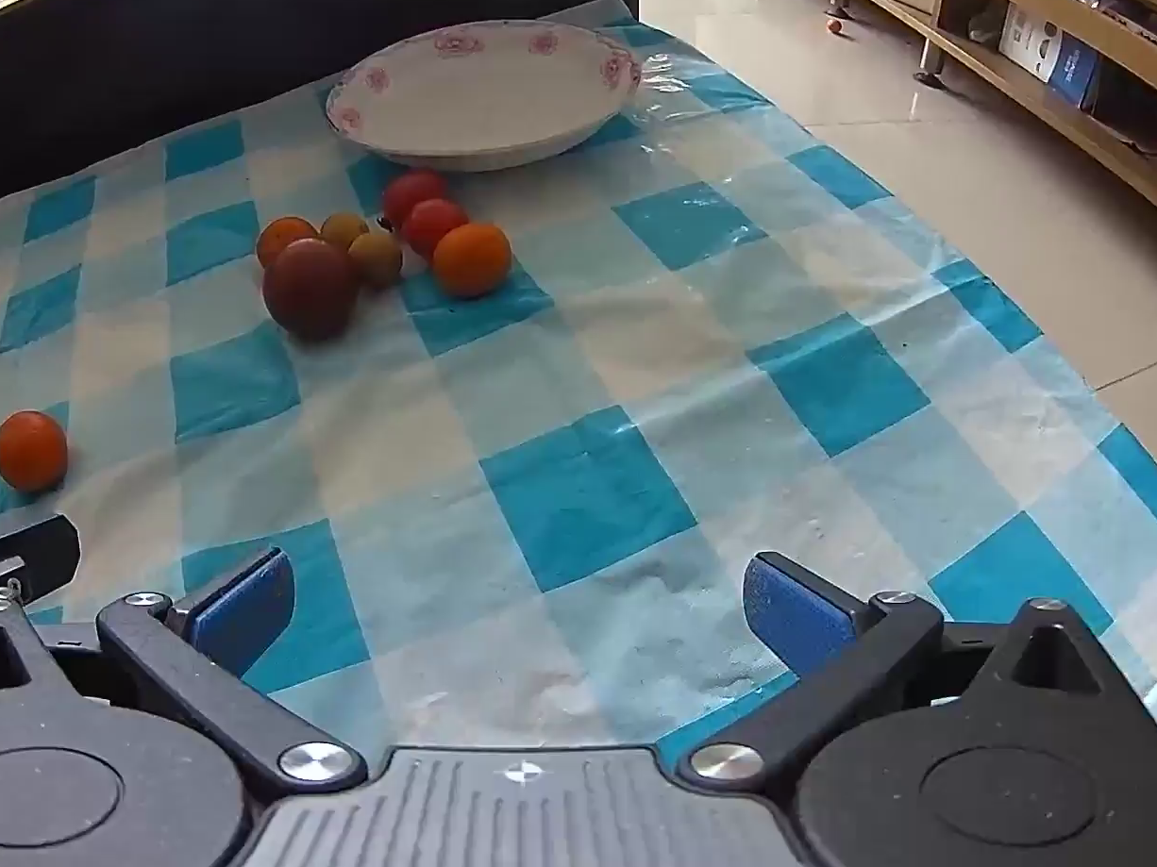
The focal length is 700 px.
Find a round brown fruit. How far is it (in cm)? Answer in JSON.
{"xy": [311, 286], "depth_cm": 26.9}
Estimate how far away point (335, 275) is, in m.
0.271
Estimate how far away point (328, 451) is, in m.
0.247
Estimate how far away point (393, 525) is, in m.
0.226
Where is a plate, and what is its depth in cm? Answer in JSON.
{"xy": [494, 93], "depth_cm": 40.7}
